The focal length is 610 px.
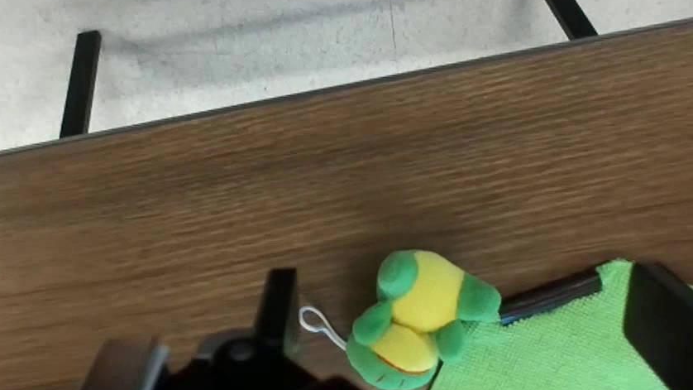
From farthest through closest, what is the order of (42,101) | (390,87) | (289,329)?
(42,101) > (390,87) > (289,329)

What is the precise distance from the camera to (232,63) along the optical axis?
3.063 ft

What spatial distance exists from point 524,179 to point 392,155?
0.06 meters

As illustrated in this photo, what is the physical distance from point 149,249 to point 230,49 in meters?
0.71

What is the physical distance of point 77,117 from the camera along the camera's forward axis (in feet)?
2.65

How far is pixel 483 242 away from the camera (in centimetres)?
27.4

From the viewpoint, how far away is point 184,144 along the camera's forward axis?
10.10 inches

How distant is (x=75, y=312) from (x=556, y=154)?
0.738 ft

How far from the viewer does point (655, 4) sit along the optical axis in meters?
0.96

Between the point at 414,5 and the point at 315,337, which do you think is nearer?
the point at 315,337

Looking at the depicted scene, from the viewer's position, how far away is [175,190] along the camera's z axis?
26.1 cm

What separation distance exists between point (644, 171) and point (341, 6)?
71.8 centimetres

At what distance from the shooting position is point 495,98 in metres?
0.26

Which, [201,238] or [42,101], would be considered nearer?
[201,238]

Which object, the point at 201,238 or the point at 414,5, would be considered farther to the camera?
the point at 414,5

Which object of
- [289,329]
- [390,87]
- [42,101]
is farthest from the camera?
[42,101]

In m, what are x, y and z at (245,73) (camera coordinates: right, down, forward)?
(-0.154, -0.185, 0.940)

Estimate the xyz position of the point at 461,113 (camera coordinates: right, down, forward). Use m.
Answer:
(0.049, -0.035, 0.259)

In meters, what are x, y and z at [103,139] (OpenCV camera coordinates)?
(-0.100, -0.023, 0.254)

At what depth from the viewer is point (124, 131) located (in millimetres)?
255

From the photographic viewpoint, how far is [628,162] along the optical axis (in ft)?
0.88

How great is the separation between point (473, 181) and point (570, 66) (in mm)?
62

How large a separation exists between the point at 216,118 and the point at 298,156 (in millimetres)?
37
